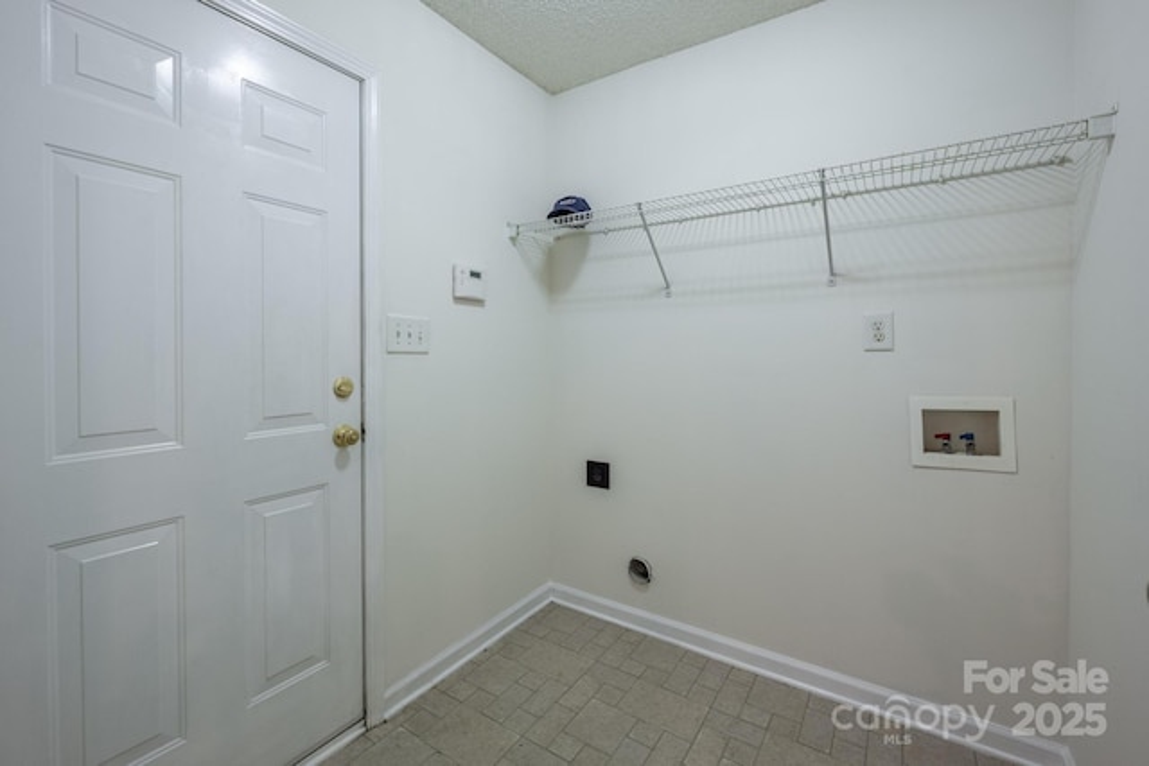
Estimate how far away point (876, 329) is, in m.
1.521
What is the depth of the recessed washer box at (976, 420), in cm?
143.0
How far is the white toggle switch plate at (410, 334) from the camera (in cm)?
158.8
